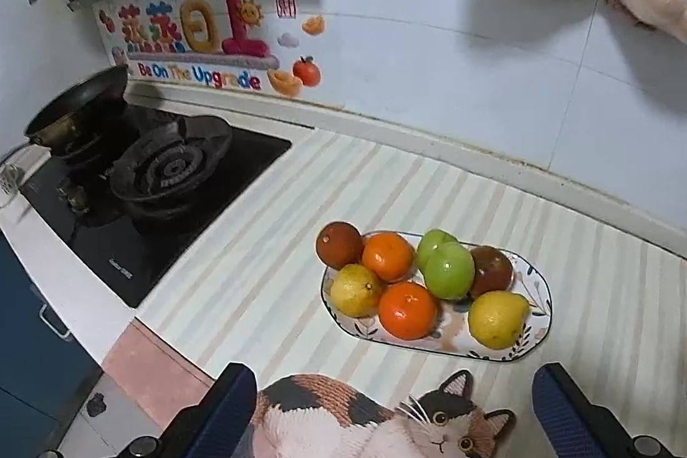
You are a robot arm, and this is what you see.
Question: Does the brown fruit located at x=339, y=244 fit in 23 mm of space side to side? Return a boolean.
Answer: False

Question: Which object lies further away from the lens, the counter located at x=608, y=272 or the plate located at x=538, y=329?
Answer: The counter.

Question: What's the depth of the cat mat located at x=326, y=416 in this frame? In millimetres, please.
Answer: 376 mm.

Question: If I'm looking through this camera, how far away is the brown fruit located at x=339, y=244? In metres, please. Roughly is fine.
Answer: 0.42 m.

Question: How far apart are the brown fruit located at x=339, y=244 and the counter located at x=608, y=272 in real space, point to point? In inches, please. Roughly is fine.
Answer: 15 in.

